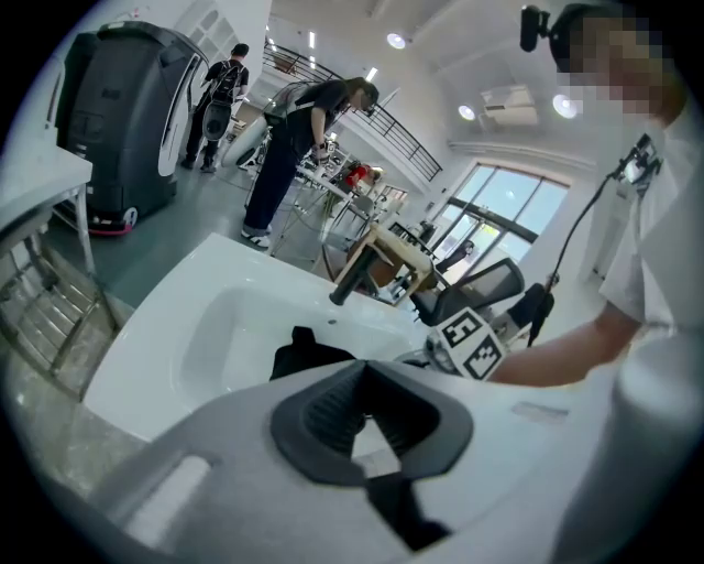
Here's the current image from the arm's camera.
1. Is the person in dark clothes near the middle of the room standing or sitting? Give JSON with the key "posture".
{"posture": "standing"}
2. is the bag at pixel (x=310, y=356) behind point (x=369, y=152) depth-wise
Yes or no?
No.
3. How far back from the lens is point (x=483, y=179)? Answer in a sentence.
From the look of it, point (x=483, y=179) is 4.17m from the camera.
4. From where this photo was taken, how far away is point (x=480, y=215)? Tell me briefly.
The range from the camera to point (x=480, y=215) is 4.09m.
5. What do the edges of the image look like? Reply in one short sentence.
The corners are black and the view is curved, as with a fisheye lens.
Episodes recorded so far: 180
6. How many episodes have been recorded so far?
180 episodes
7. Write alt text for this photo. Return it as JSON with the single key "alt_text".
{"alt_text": "Fisheye view of a bright indoor space with a white sink in front, people standing around, and large windows at the back"}
